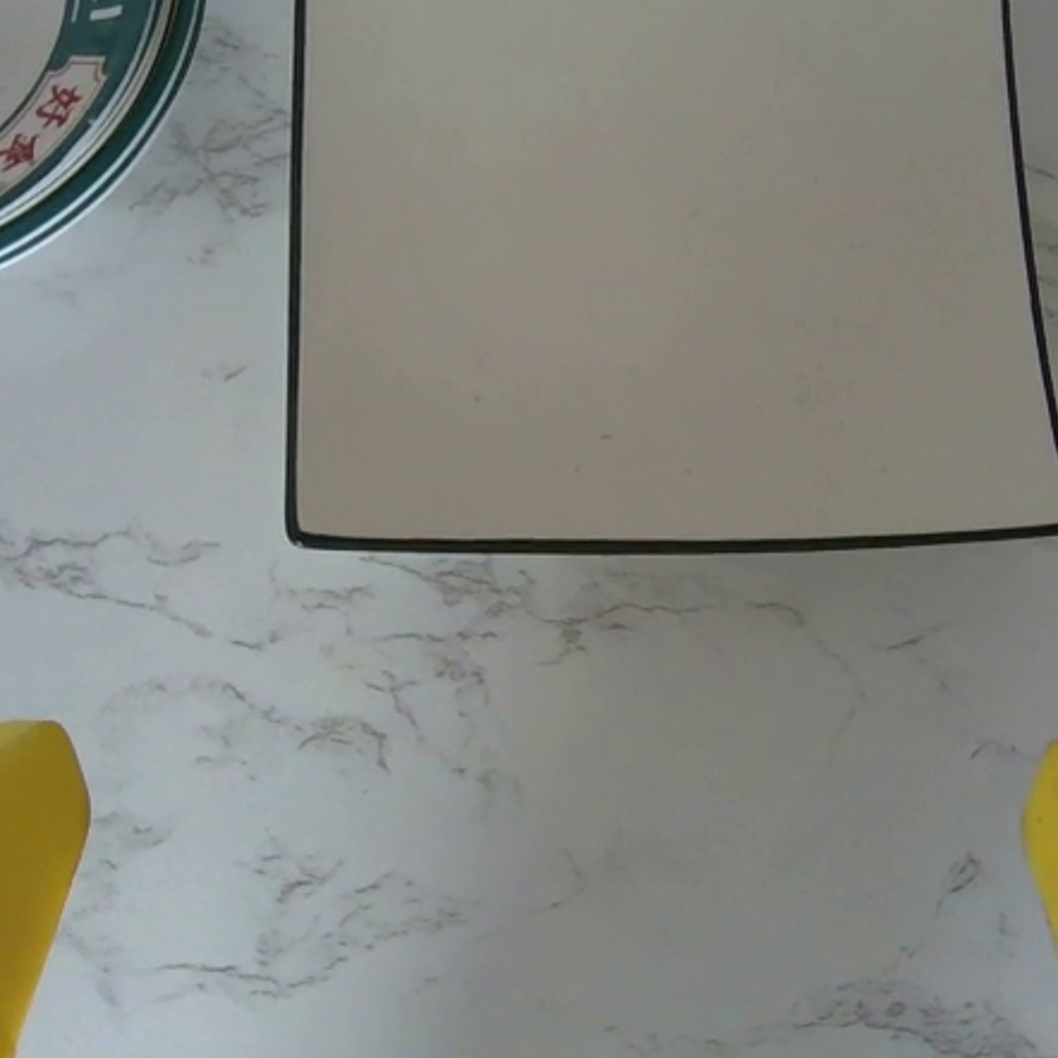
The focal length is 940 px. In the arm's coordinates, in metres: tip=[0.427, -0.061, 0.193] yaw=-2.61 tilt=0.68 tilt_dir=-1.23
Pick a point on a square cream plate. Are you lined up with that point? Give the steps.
Square cream plate: at (664, 271)
Where the gripper would land if lowered vertically: (467, 680)
Offset right in the picture ≈ 0.052 m
Offset up in the picture ≈ 0.118 m
Picture right, in the arm's axes = (cos(yaw), sin(yaw)) = (cos(-2.61), sin(-2.61)) = (-0.862, -0.507)
Picture up, in the arm's axes = (-sin(yaw), cos(yaw)) = (0.507, -0.862)
Move = offset right × picture right + offset up × picture up = 0.052 × (-0.862, -0.507) + 0.118 × (0.507, -0.862) = (0.015, -0.128) m
New position = tip + move = (0.427, -0.061) + (0.015, -0.128) = (0.442, -0.189) m
Distance to move = √(0.015² + (-0.128)²) = 0.129 m
Lined up (within 0.02 m)? 0.129 ≥ 0.02, so no
